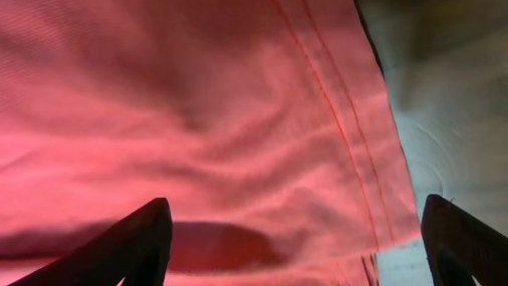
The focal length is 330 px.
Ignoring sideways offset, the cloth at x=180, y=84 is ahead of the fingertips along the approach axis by 3 centimetres.
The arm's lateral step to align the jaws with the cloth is 4 centimetres to the left.
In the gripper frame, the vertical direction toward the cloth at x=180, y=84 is up.
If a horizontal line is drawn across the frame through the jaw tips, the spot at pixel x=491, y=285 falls below it.
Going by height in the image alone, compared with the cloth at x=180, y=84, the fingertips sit lower.
